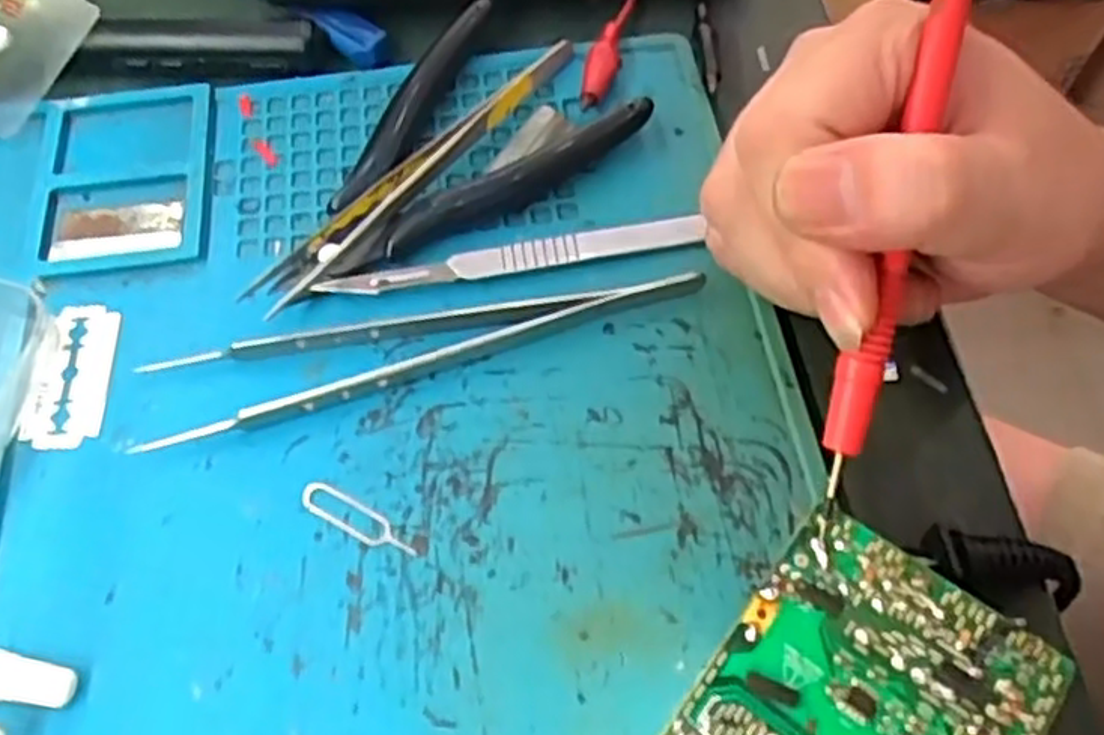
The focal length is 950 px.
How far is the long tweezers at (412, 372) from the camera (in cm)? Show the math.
Edges: (141, 453), (704, 274)
Real size parallel to the image plane ≈ 16.1 cm
Size in the image = √((704 − 141)² + (453 − 274)²) = 591 px
Depth = focal length × real size ÷ size in the image = 950 × 16.1 ÷ 591 = 25.9 cm
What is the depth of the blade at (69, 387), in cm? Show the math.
Edges: (90, 305), (53, 451)
Real size parallel to the image plane ≈ 4.1 cm
Size in the image = √((90 − 53)² + (451 − 305)²) = 151 px
Depth = focal length × real size ÷ size in the image = 950 × 4.1 ÷ 151 = 25.8 cm
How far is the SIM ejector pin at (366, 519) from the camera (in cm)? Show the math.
Edges: (303, 488), (416, 556)
Real size parallel to the image plane ≈ 3.3 cm
Size in the image = √((416 − 303)² + (556 − 488)²) = 132 px
Depth = focal length × real size ÷ size in the image = 950 × 3.3 ÷ 132 = 23.8 cm
